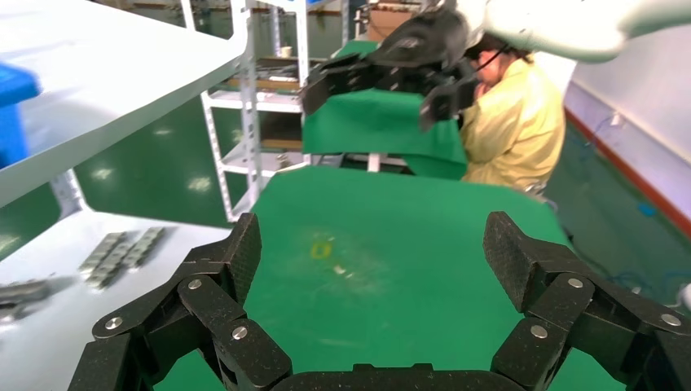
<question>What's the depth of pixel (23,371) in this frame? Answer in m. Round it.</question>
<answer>Its depth is about 0.49 meters.</answer>
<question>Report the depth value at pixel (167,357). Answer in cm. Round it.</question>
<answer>10 centimeters from the camera.</answer>
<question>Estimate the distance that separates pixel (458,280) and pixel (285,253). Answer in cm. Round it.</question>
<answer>Approximately 28 centimeters.</answer>
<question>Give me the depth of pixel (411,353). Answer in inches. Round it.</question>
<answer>Estimated at 18 inches.</answer>
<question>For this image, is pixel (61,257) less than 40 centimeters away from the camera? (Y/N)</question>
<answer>N</answer>
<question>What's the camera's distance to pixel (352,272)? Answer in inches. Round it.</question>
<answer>Estimated at 22 inches.</answer>
